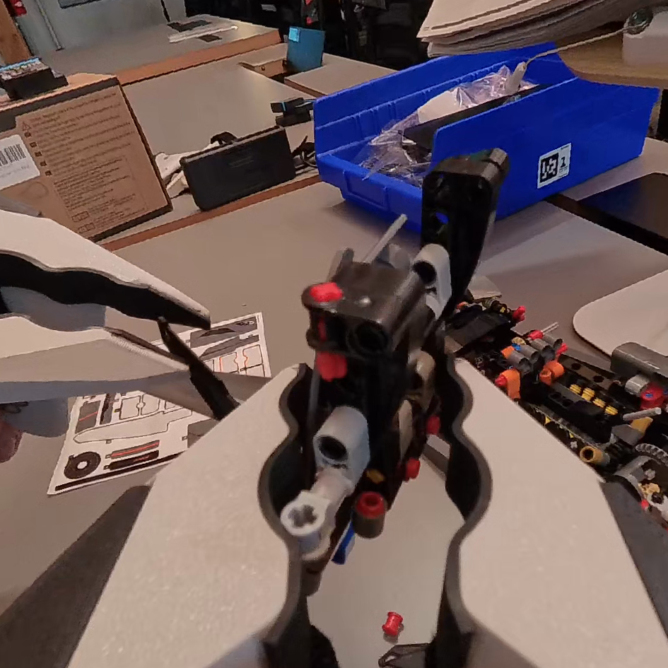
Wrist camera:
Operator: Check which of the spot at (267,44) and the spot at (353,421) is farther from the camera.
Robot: The spot at (267,44).
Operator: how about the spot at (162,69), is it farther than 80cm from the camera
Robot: Yep.
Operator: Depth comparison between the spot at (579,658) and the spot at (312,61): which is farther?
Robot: The spot at (312,61).
